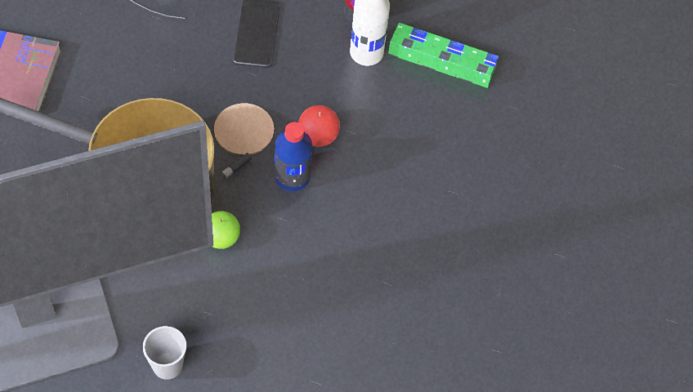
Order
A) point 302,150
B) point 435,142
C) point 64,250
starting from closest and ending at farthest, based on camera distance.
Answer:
point 64,250 < point 302,150 < point 435,142

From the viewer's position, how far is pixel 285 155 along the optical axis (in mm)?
2233

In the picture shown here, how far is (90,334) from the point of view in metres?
2.169

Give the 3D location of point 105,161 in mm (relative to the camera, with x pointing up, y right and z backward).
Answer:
(45, -316, -1813)

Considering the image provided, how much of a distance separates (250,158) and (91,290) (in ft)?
1.148

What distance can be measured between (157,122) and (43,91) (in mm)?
220

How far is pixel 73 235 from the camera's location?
1.953 metres

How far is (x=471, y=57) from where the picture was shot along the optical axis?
7.969 ft

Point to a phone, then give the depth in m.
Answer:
(256, 33), 2.467 m

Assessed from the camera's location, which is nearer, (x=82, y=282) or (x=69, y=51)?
(x=82, y=282)

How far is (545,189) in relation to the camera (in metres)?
2.351

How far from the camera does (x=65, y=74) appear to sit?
2.412 metres

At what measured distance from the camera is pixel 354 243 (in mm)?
2282

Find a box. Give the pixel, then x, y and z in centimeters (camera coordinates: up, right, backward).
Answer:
[443,55], at (24.7, 17.0, -242.8)

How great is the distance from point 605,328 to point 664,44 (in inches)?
23.06

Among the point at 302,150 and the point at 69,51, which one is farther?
the point at 69,51

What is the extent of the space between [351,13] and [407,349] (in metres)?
0.640

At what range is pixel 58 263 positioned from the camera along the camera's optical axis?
2.007m

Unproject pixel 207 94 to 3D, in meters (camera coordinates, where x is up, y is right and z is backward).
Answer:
(0.177, -0.242, -2.408)
